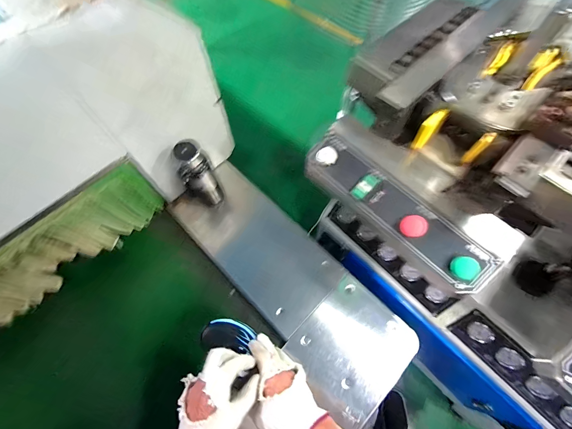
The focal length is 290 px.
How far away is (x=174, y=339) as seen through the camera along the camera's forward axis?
88.3cm

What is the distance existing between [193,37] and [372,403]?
883 millimetres

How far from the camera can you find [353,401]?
0.677 metres

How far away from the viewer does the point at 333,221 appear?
0.919 meters

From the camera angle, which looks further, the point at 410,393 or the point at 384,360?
the point at 410,393

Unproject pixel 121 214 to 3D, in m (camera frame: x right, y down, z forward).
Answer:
(-0.446, -0.002, 0.783)

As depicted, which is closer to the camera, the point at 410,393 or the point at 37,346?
the point at 37,346

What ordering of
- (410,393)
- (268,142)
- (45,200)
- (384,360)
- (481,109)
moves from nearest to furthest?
1. (481,109)
2. (45,200)
3. (384,360)
4. (410,393)
5. (268,142)

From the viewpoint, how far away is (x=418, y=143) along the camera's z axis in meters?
0.584

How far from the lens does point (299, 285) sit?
78.1 centimetres

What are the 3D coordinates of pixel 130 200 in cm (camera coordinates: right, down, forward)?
(-41.8, -4.0, 77.1)

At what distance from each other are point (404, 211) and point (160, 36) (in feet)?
1.883

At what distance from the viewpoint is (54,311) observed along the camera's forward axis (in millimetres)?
799

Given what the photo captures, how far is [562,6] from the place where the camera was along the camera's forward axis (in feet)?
1.435

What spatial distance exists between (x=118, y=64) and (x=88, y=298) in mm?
667

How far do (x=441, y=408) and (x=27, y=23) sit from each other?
65.34 inches

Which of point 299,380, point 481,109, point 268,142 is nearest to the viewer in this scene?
point 299,380

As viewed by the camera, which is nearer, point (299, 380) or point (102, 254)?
point (299, 380)

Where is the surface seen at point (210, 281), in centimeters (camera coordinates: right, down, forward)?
(-21.8, 19.1, 84.3)

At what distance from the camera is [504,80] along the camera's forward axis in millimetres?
552

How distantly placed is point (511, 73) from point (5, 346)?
52.19 inches

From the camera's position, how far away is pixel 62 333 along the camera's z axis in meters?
0.827

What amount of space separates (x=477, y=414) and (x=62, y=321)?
147.5 cm
